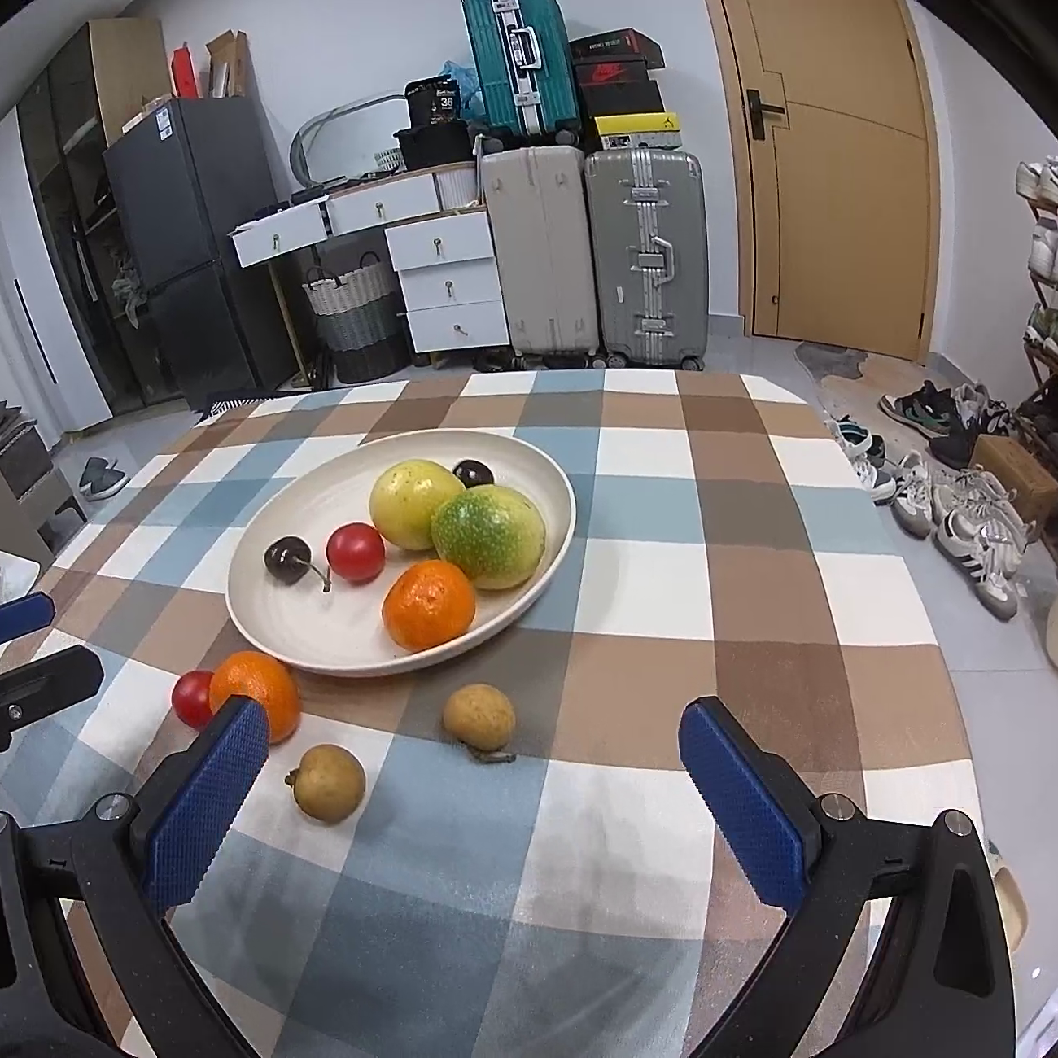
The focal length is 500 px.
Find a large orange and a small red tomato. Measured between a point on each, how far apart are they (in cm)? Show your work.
Large orange: pixel (430, 604), depth: about 21.6 cm
Small red tomato: pixel (358, 553), depth: about 26.8 cm
Offset in the image plane: about 5.0 cm
Depth offset = 26.8 - 21.6 = 5.2 cm
Total distance = sqrt(offset in the image plane^2 + depth offset^2) = sqrt(5.0^2 + 5.2^2) = 7.2 cm
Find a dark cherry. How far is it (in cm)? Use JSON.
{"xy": [480, 472], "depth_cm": 30.2}
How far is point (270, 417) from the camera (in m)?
0.53
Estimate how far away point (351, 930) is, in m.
0.14
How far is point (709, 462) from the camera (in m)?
0.32
